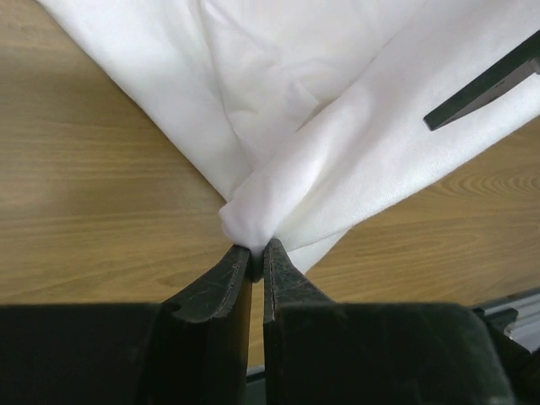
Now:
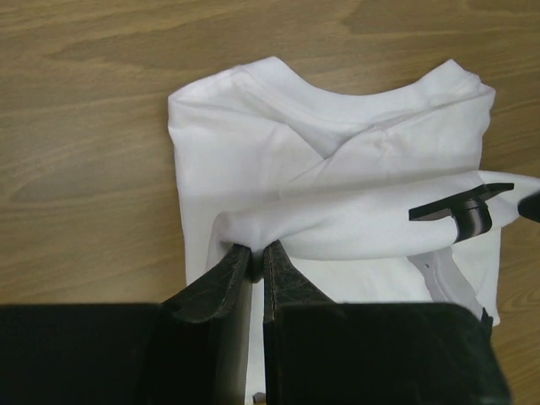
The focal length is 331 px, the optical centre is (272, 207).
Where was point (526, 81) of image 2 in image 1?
out of view
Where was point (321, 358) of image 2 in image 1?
on the gripper
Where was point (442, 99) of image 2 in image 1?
out of view
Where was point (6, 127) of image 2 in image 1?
out of view
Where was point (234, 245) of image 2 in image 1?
on the gripper
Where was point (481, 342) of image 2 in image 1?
on the gripper
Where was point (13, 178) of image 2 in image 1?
out of view
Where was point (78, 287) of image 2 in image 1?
out of view
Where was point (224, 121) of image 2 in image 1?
out of view
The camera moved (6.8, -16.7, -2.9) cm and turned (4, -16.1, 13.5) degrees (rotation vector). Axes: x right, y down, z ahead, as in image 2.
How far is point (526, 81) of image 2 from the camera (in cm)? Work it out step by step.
Match in image 1: out of view, so can't triangulate
Depth ≈ 27.8 cm
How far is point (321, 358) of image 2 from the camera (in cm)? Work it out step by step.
Match in image 1: it moves with the camera, so can't triangulate
Depth ≈ 3.0 cm
